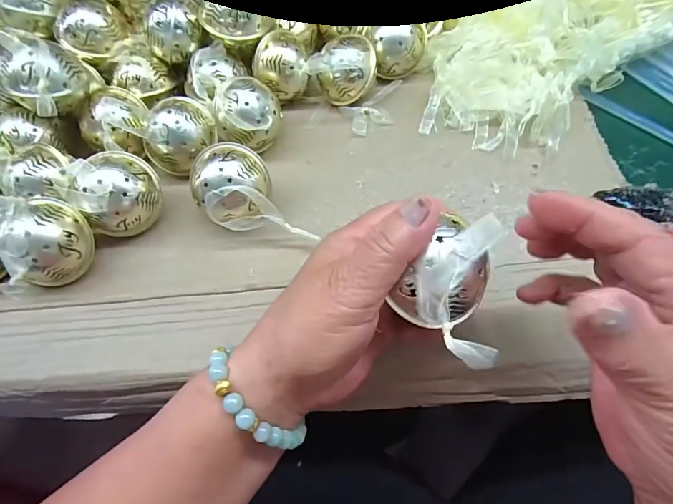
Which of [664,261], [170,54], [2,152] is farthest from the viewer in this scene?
[170,54]

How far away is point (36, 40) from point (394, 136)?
27.9 cm

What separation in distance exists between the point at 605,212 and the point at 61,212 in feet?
1.07

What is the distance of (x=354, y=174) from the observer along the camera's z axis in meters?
0.35

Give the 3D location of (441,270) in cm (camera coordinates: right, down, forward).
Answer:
(4.7, 0.8, 18.5)

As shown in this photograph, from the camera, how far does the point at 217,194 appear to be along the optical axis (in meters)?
0.29

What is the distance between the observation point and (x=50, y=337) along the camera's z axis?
11.03 inches

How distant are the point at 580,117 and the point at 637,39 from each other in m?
0.09

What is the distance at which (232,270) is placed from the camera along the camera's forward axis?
0.31m

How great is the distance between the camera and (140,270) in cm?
31.9

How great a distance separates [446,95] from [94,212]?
0.29 meters

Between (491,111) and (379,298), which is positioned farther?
(491,111)

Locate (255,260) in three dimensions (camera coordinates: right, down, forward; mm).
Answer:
(-61, 7, 310)

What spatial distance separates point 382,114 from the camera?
0.38 m

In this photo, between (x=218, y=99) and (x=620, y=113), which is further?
(x=620, y=113)

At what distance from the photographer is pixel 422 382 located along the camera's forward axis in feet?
0.90

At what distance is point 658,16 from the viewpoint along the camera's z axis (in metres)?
0.38

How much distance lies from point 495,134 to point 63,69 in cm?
34.9

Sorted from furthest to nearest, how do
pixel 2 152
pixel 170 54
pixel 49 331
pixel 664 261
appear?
pixel 170 54 > pixel 2 152 > pixel 49 331 > pixel 664 261

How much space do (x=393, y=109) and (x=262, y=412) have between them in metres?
0.29

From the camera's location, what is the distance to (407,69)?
1.283ft

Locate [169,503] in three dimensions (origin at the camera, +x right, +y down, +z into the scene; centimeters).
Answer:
(-8.2, 12.4, 20.4)

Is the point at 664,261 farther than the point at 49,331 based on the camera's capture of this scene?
No
